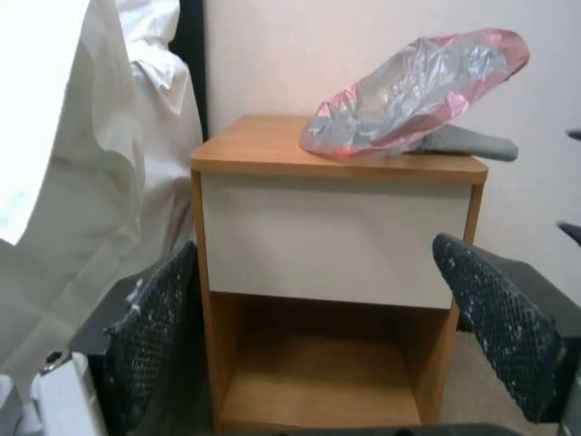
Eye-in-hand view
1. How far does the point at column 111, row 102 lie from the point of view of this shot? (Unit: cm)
21.6cm
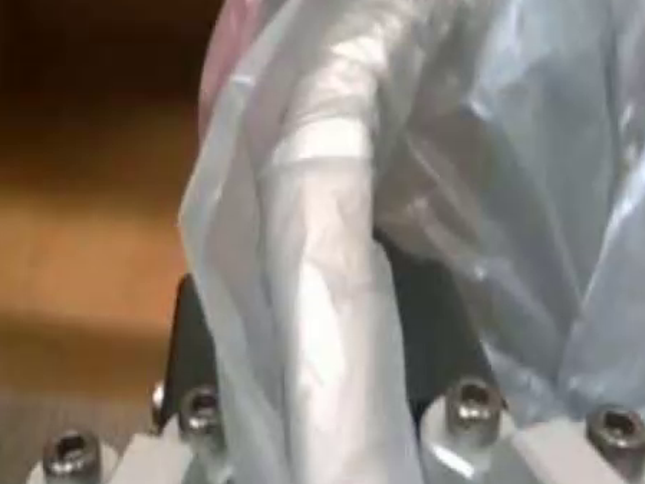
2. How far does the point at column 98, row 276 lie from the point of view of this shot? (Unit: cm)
43.8cm
